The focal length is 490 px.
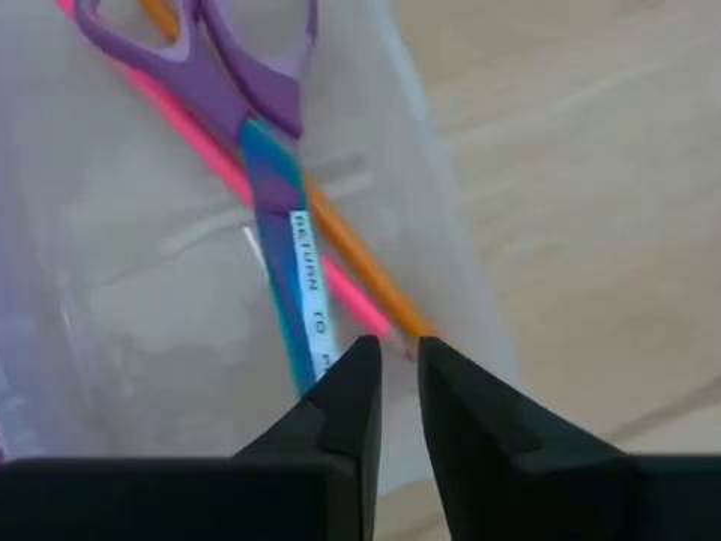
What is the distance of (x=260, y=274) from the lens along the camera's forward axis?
0.532 feet

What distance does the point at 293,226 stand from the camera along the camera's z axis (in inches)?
5.36

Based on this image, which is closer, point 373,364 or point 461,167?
point 373,364

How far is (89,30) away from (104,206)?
57 millimetres

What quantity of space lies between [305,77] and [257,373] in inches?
4.10

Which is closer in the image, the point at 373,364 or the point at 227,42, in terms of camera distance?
the point at 373,364

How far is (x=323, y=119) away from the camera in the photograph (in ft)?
0.568

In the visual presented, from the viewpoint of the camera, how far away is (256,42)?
6.77 inches

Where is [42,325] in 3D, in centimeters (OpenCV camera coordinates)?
(-10.1, 1.7, 15.3)

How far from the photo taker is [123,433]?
0.154 meters

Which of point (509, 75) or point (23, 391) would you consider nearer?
point (23, 391)

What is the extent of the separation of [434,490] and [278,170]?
0.392 ft

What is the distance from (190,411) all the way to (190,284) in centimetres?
4.1

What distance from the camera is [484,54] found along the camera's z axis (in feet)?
0.594

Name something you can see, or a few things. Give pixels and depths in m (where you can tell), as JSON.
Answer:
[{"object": "clear case", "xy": [51, 286]}, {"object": "purple-handled scissors", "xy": [266, 166], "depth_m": 0.140}]

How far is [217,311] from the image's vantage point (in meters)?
0.158

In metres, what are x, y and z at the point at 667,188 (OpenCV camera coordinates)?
(0.117, -0.031, 0.184)

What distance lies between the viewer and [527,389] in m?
0.174
